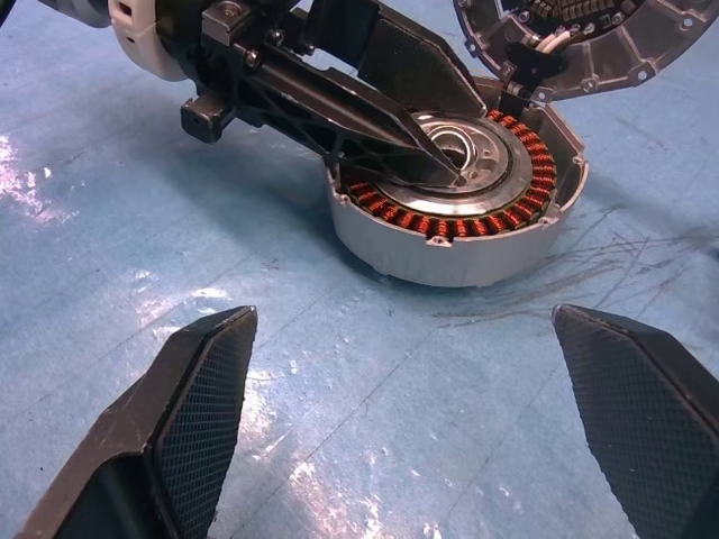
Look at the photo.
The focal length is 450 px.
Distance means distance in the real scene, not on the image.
Pixel [413, 42] lies at a distance from pixel [129, 38] of about four inches.
In this image, the depth of pixel [413, 42] is roughly six inches.
The z-distance from the camera to pixel [458, 160] is six inches.
The actual distance between pixel [689, 18] and pixel [412, 299] is close to five inches.
As the crow flies, pixel [458, 160] to pixel [581, 334] is four inches.
Relative to the camera, pixel [581, 334] sits at a depth of four inches.
Between pixel [689, 18] and pixel [129, 38], the one lying at greater depth is pixel [129, 38].
